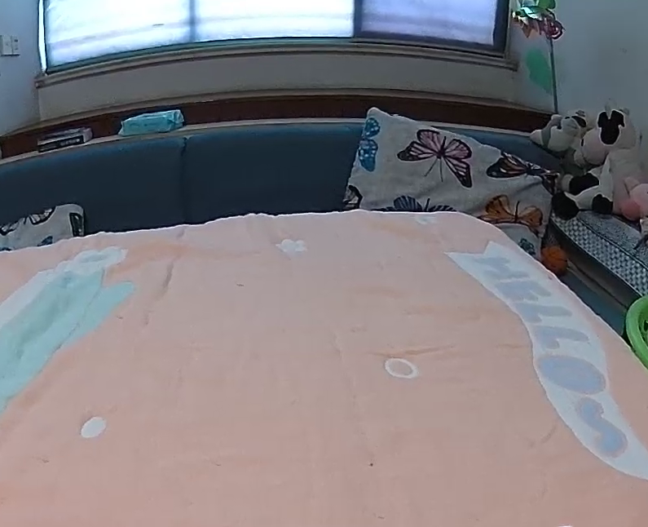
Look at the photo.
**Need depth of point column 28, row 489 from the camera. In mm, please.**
248 mm

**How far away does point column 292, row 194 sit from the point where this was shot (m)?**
1.405 m

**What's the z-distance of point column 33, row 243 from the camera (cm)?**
124.0 cm

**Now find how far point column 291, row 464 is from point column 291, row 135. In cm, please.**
120.8 cm

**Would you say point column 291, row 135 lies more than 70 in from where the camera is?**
no

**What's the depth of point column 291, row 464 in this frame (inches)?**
10.9 in

